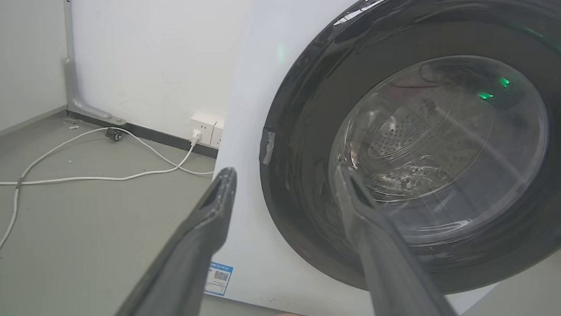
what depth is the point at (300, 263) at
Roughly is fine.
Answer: Approximately 51 centimetres.
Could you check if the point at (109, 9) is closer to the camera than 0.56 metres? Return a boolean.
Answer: False
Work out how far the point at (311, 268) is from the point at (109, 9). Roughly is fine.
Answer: Approximately 106 centimetres.
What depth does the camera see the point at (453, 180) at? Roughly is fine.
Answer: Approximately 43 centimetres.
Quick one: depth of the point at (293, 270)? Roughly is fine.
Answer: Approximately 52 centimetres.
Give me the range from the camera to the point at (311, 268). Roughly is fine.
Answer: Approximately 51 centimetres.
